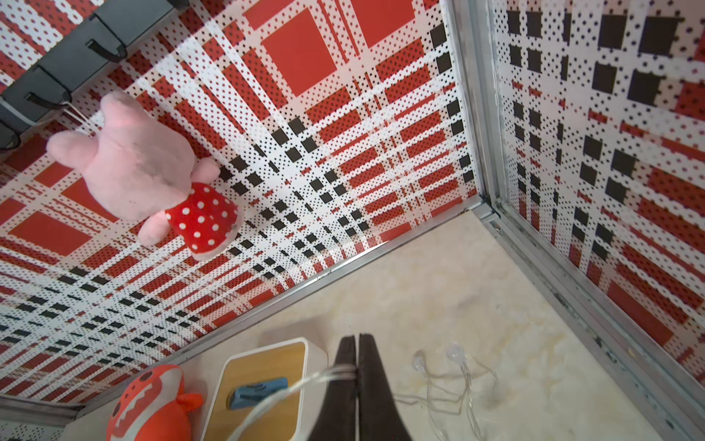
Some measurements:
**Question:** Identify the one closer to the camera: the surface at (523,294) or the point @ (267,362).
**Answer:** surface at (523,294)

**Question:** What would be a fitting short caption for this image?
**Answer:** Robot gripper among toys in a plaid-walled enclosure

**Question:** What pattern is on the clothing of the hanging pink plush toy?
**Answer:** Its red clothing has white polka dots.

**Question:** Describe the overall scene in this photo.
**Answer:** A gripper reaches down toward a pale surface enclosed by plaid-patterned walls with metal framing. A pink plush toy hangs from a dark rail on one wall. Below are a red-orange plush toy, an open white container with a blue item inside, and a tangled white cord.

